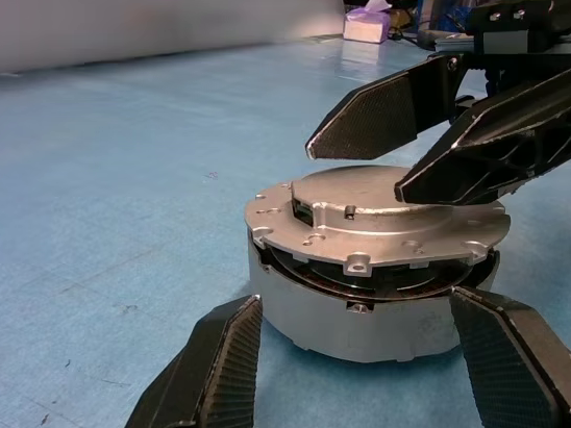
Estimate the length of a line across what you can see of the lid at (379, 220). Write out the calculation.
Physical size ≈ 9.2 cm
Opposite edges: (246, 220), (509, 220)
Apparent size = 509 - 246 = 263 px
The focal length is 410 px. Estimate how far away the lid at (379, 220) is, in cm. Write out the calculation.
Distance = focal length · physical size / apparent size = 410 · 9.2 / 263 = 14.3 cm
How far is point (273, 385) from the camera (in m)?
0.14
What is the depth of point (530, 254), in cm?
21.7
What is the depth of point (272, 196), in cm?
16.2
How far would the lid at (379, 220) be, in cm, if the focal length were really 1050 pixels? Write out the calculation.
Distance = focal length · physical size / apparent size = 1050 · 9.2 / 263 = 36.7 cm
